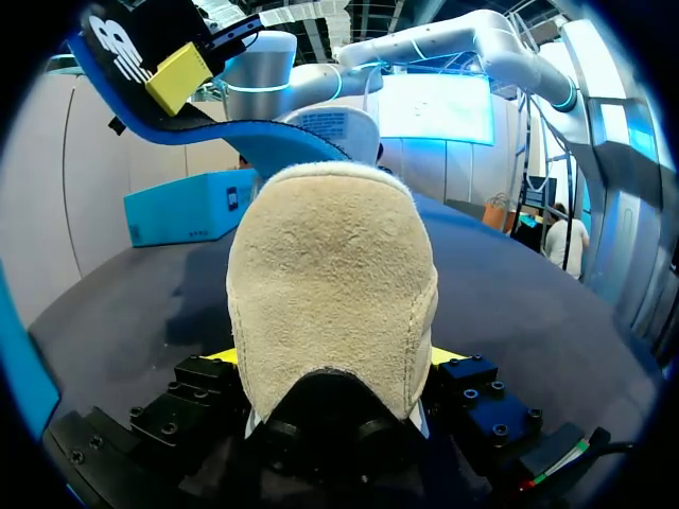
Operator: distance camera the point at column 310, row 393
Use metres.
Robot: 0.05 m
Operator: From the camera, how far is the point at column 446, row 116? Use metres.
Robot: 1.46 m
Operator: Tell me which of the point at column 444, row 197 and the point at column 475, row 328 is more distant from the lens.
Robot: the point at column 444, row 197
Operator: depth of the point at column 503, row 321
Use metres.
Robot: 0.16 m
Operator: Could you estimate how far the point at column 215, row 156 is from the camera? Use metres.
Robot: 2.11 m
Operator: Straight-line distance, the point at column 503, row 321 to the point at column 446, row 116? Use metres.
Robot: 1.98 m
